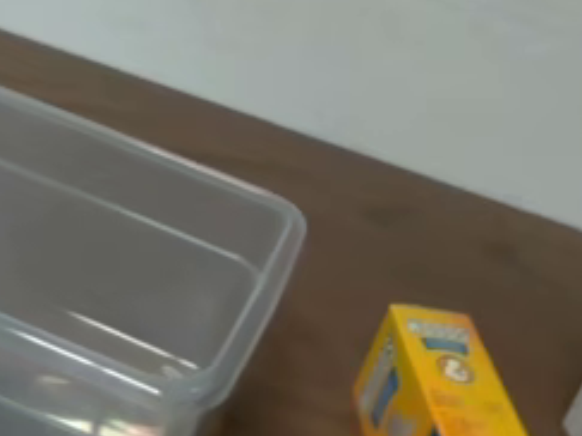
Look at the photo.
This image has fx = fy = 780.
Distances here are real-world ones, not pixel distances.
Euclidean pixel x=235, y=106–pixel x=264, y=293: 37.0 centimeters
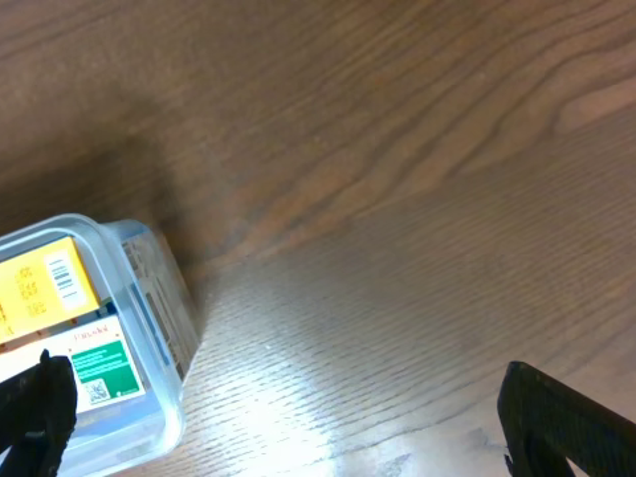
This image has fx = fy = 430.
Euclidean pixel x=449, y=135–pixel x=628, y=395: 23.4 centimeters
